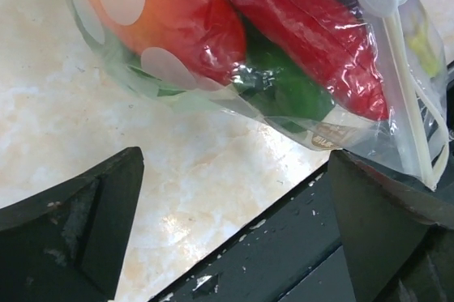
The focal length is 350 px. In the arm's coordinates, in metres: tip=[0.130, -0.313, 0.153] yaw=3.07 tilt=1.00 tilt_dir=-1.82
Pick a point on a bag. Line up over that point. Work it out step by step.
Bag: at (251, 16)
Where the gripper would land: (186, 155)
Gap right in the picture ≈ 0.000 m
Gap up in the picture ≈ 0.053 m
Picture right, in the arm's axes = (cos(yaw), sin(yaw)) = (cos(3.07), sin(3.07)) = (-0.997, 0.072)
Picture up, in the arm's axes = (-sin(yaw), cos(yaw)) = (-0.072, -0.997)
Move = gap right * picture right + gap up * picture up = 0.000 * (-0.997, 0.072) + 0.053 * (-0.072, -0.997) = (-0.004, -0.053) m
New position = tip + move = (0.130, -0.313) + (-0.004, -0.053) = (0.126, -0.366) m
Length of the move = sqrt((-0.004)^2 + (-0.053)^2) = 0.053 m
Lined up already (within 0.02 m)? 0.053 >= 0.02, so no
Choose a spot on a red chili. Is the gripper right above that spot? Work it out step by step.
Red chili: at (316, 30)
Where the gripper would land: (186, 155)
Gap right in the picture ≈ 0.024 m
Gap up in the picture ≈ 0.048 m
Picture right, in the arm's axes = (cos(yaw), sin(yaw)) = (cos(3.07), sin(3.07)) = (-0.997, 0.072)
Picture up, in the arm's axes = (-sin(yaw), cos(yaw)) = (-0.072, -0.997)
Move = gap right * picture right + gap up * picture up = 0.024 * (-0.997, 0.072) + 0.048 * (-0.072, -0.997) = (-0.027, -0.046) m
New position = tip + move = (0.130, -0.313) + (-0.027, -0.046) = (0.103, -0.359) m
Length of the move = sqrt((-0.027)^2 + (-0.046)^2) = 0.053 m
Lined up (within 0.02 m)? 0.053 >= 0.02, so no
